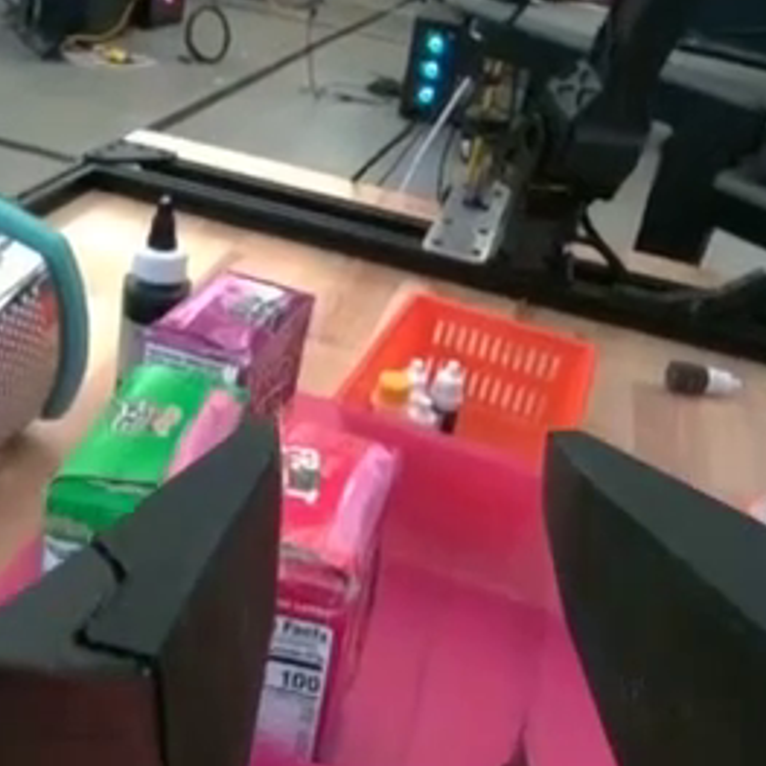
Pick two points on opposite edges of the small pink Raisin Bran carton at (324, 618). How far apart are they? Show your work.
Real span ≈ 9.3 cm
Edge pixels: (312, 759), (342, 431)
Span in pixels = √((342 - 312)² + (759 - 431)²) = 329 px
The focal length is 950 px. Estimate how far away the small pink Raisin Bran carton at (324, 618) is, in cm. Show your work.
Distance from the camera = focal length · real span / span in pixels = 950 · 9.3 / 329 = 26.9 cm
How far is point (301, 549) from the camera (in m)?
0.242
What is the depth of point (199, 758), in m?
0.069
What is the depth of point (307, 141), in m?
3.914
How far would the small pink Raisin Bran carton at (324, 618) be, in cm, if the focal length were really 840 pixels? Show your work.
Distance from the camera = focal length · real span / span in pixels = 840 · 9.3 / 329 = 23.7 cm
